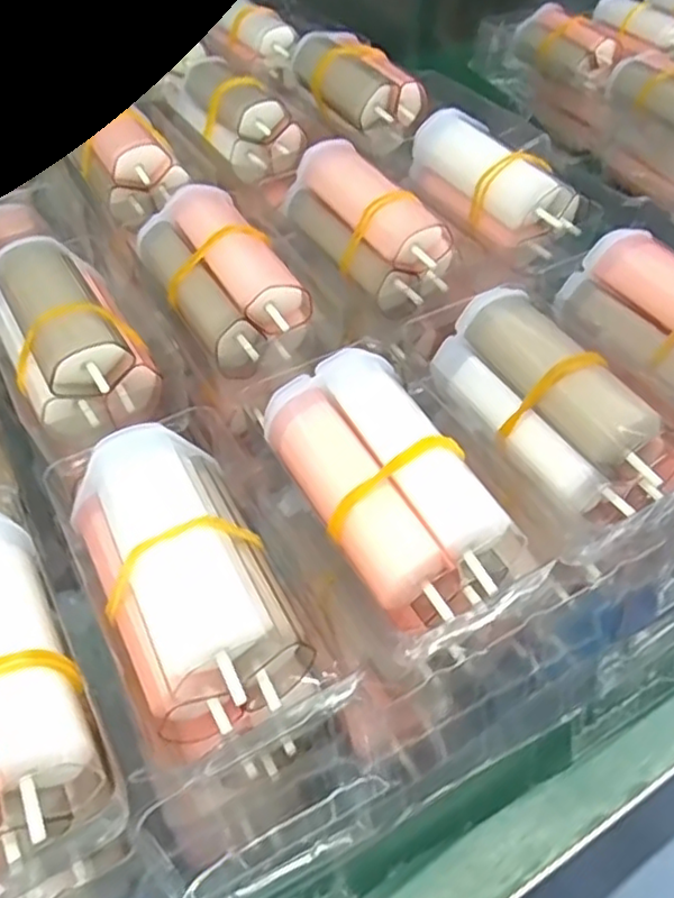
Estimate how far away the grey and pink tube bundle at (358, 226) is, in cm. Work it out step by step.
Opposite edges: (302, 155), (444, 292)
True size ≈ 6.7 cm
Size in pixels = √((444 - 302)² + (292 - 155)²) = 197 px
Focal length ≈ 710 px
Distance = focal length · true size / size in pixels = 710 · 6.7 / 197 = 24.1 cm
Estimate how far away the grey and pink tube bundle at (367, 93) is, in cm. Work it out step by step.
Opposite edges: (298, 42), (411, 131)
True size ≈ 6.4 cm
Size in pixels = √((411 - 298)² + (131 - 42)²) = 144 px
Distance = focal length · true size / size in pixels = 710 · 6.4 / 144 = 31.6 cm
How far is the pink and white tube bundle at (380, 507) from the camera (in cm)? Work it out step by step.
Opposite edges: (304, 374), (468, 610)
True size ≈ 6.9 cm
Size in pixels = √((468 - 304)² + (610 - 374)²) = 287 px
Distance = focal length · true size / size in pixels = 710 · 6.9 / 287 = 17.1 cm
